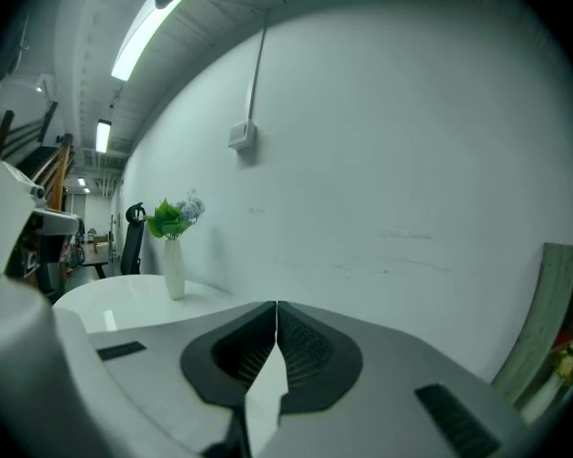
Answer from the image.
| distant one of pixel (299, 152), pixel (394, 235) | Pixel (299, 152). |
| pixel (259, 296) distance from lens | 0.465 meters. |
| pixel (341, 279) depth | 0.352 meters. |
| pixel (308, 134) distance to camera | 0.388 meters. |
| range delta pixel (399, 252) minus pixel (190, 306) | -0.117 meters. |
